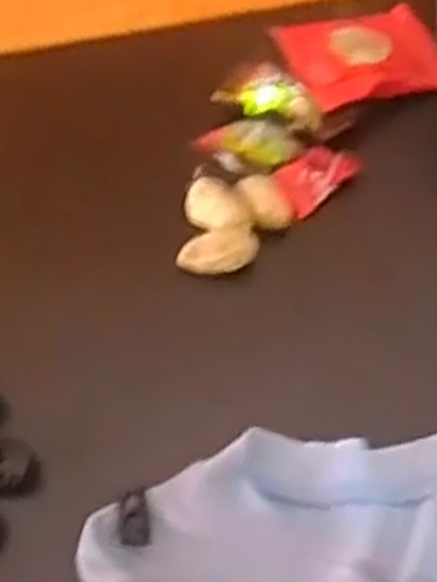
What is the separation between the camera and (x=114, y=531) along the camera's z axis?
303 mm

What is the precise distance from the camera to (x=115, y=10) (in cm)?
42.4

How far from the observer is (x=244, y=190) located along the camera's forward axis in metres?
0.364

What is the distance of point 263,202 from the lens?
0.362 metres

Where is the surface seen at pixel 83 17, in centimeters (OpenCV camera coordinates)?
(-5.5, -11.2, 42.5)

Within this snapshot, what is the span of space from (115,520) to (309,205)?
14.0 cm

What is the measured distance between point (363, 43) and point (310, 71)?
0.088 ft

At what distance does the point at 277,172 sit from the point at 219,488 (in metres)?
0.126

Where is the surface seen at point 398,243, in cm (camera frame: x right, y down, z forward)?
(8.0, -2.0, 43.8)

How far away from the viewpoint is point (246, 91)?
1.279 ft

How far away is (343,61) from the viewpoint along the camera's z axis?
1.286ft

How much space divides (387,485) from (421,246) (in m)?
0.155

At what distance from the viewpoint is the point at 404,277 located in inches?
17.33

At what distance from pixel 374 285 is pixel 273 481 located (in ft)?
0.524

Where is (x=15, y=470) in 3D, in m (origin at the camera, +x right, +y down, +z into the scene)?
(-0.065, 0.058, 0.314)

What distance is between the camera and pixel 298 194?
0.371m

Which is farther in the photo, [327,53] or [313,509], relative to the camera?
[327,53]

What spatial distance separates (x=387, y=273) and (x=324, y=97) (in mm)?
94

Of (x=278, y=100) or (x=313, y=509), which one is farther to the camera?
(x=278, y=100)

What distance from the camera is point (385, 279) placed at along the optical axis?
0.443 metres
